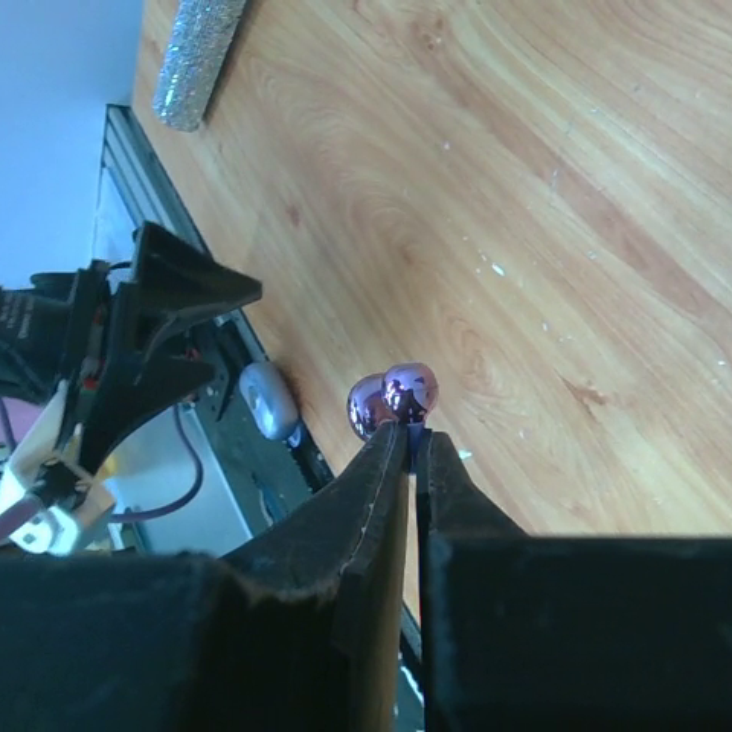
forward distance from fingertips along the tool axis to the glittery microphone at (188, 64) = 39.6 cm
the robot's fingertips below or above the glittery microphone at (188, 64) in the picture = Below
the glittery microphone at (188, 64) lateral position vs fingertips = Left by 18.3 cm
